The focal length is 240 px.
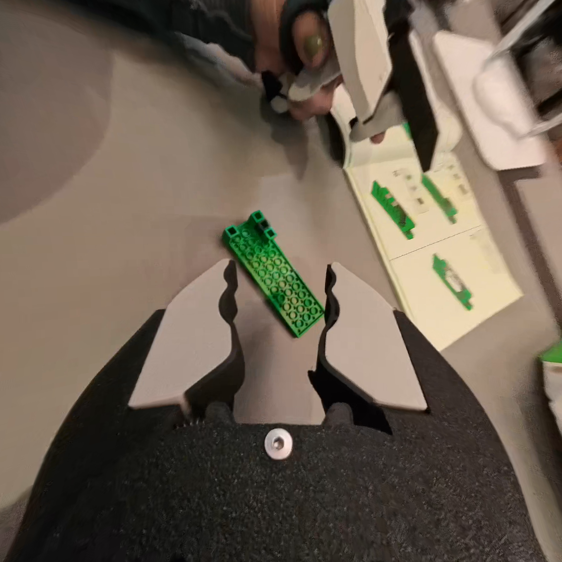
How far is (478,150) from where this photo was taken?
32.7 cm

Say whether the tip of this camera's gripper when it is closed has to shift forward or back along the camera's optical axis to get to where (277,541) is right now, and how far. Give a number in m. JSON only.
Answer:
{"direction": "back", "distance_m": 0.106}

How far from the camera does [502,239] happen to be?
11.90 inches

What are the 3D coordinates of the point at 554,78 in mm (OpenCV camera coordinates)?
(2703, -1998, 2328)

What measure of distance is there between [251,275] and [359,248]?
0.11 metres

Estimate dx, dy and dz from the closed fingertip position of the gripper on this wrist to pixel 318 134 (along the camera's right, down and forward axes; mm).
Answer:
(37, -136, 91)

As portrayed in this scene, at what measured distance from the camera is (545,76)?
225.5 cm

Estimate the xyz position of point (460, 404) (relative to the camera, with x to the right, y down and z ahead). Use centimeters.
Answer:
(4.6, 3.2, 6.1)

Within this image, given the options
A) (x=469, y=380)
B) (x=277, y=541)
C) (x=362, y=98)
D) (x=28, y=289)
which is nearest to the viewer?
(x=277, y=541)

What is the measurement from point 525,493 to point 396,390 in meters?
0.32

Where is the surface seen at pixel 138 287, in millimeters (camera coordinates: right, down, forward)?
(-94, 4, 155)

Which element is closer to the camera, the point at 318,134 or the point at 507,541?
the point at 507,541

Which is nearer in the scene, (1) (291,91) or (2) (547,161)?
(1) (291,91)

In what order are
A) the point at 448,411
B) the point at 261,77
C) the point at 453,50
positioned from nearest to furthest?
the point at 448,411, the point at 261,77, the point at 453,50

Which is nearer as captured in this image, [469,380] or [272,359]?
[272,359]

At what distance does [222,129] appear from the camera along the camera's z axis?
0.653 ft

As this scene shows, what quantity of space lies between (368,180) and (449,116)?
0.16 m

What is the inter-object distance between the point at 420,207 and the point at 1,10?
37.1cm

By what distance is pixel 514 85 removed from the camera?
412 mm

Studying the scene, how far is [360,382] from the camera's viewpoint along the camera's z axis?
65 millimetres

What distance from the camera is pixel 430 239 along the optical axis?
255 mm

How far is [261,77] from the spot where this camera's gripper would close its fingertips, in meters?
0.18

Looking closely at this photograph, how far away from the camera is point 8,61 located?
0.15 meters

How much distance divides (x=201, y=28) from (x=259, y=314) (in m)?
0.21

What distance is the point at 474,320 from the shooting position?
0.25m

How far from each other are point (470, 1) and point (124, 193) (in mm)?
672

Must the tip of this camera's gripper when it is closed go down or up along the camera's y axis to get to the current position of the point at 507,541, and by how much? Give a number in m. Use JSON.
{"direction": "down", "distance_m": 0.054}
